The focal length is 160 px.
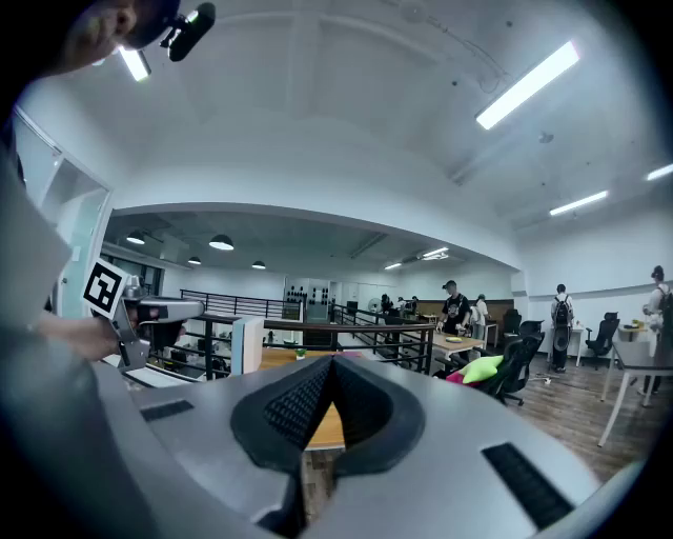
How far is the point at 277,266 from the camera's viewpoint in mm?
5709

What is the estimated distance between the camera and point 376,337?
3110mm

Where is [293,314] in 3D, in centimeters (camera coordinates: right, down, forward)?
(-173.0, 158.7, 629.1)

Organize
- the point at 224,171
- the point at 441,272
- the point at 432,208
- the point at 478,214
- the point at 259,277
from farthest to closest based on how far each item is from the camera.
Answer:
the point at 259,277 → the point at 441,272 → the point at 478,214 → the point at 432,208 → the point at 224,171

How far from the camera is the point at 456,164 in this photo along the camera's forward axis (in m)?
1.965

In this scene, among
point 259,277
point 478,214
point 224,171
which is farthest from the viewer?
point 259,277

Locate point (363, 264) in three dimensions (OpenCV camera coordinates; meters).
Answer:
(1.063, -0.417, 6.168)

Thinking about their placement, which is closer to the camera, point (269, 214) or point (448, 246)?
point (269, 214)

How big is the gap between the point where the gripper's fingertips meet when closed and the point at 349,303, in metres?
5.687

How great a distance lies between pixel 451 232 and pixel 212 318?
10.216 feet

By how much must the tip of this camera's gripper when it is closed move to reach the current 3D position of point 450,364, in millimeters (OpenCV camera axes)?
(1098, 799, 1101)

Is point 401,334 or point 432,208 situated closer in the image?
point 432,208

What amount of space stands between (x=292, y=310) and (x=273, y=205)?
214.11 inches

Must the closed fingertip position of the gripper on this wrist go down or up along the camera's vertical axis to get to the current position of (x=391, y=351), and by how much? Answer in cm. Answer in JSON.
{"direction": "down", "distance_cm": 136.9}

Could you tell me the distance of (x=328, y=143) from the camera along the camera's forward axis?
168.9cm

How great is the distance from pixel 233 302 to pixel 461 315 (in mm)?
6974

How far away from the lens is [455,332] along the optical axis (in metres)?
2.178

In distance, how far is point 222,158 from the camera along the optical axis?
1.361 metres

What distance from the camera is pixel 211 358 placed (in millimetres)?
1195

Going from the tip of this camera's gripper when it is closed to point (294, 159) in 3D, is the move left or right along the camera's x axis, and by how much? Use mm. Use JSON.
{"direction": "left", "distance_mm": 467}

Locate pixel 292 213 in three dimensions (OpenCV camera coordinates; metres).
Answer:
(-0.451, -0.648, 1.561)

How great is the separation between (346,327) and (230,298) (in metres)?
5.831

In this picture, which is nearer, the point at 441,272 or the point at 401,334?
the point at 401,334

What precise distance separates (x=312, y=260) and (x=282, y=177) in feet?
14.740

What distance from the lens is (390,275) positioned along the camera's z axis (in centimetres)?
599.1

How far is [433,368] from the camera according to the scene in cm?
173.8

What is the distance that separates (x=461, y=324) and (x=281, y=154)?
3.519 m
